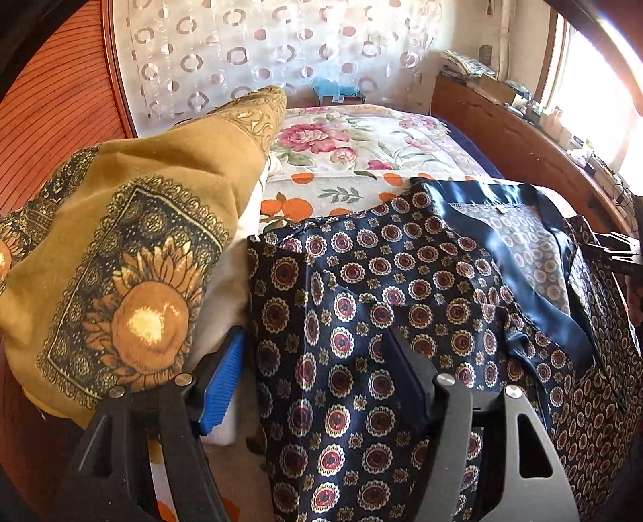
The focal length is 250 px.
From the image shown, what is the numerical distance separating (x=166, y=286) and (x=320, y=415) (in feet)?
0.264

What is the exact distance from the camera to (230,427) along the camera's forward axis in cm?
8.7

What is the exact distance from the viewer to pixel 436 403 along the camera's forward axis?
0.204 ft

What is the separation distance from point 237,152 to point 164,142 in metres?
0.040

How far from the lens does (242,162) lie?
11.8 centimetres

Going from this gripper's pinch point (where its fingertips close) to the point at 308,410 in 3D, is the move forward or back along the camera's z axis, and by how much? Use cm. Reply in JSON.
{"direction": "back", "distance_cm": 4.2}

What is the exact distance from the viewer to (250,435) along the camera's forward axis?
0.297 ft

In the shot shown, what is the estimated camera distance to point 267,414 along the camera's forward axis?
91mm

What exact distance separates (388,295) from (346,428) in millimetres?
78

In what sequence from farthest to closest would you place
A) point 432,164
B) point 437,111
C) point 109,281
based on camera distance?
point 437,111 > point 432,164 > point 109,281

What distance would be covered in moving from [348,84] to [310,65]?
30.7cm

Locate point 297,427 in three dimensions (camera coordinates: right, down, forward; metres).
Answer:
(-0.007, 0.061, 0.083)

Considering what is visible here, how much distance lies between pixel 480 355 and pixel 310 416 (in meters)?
0.099

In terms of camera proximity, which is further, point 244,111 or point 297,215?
point 297,215

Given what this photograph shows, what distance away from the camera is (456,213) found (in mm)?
180

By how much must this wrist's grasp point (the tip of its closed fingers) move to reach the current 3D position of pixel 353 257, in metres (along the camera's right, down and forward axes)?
(0.024, -0.043, 0.023)

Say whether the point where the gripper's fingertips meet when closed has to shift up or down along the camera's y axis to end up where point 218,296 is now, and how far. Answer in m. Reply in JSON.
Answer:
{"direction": "up", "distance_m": 0.023}

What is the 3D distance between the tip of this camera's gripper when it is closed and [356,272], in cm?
4.5

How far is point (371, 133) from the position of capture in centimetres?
82.3

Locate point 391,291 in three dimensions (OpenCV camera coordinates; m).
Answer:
(0.045, 0.012, 0.141)

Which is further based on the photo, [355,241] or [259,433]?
[355,241]

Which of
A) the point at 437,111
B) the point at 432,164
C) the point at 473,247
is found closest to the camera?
the point at 473,247

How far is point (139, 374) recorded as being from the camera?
0.215 feet

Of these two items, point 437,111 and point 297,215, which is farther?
point 437,111

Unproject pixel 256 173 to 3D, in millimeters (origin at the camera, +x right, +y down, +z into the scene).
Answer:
(-33, -56, 133)

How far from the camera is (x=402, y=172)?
0.224 metres
